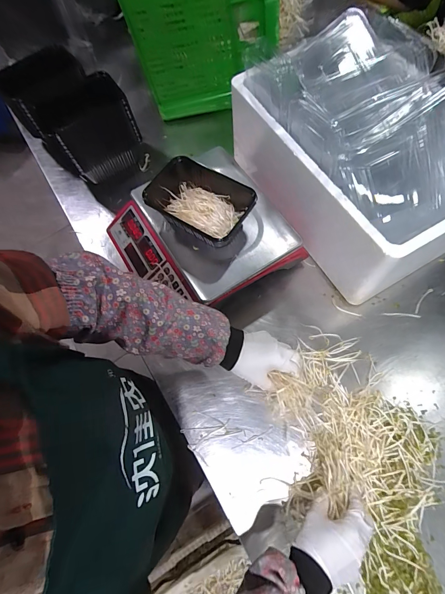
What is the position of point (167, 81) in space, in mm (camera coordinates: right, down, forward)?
(-130, -514, 766)

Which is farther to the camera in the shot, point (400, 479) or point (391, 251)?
point (400, 479)

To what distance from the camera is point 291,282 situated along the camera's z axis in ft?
2.199

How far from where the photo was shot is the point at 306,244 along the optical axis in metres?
0.663

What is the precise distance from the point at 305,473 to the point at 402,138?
568mm

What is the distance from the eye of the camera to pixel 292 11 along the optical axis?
1.009 metres

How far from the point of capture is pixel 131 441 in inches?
13.87

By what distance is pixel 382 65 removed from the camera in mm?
556

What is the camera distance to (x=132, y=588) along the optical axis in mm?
316

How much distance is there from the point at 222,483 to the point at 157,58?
87.8 centimetres

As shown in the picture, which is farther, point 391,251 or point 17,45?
point 17,45

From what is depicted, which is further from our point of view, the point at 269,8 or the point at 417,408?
the point at 269,8

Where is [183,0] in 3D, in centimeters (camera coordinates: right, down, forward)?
(-7.6, -57.7, 62.5)

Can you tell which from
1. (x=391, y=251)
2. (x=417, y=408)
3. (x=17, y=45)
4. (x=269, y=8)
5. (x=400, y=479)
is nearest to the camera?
(x=391, y=251)

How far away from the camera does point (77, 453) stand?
0.287 meters

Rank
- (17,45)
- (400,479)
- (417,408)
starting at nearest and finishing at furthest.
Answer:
(400,479) → (417,408) → (17,45)

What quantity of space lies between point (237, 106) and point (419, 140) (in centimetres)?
35.0

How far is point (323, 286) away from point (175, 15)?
626mm

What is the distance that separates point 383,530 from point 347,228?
1.573 ft

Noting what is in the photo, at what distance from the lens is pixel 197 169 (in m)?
0.585

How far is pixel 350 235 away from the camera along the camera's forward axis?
0.518 meters

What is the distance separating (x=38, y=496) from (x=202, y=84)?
0.869 metres

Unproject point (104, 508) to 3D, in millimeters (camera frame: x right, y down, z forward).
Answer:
(-108, 193, 291)
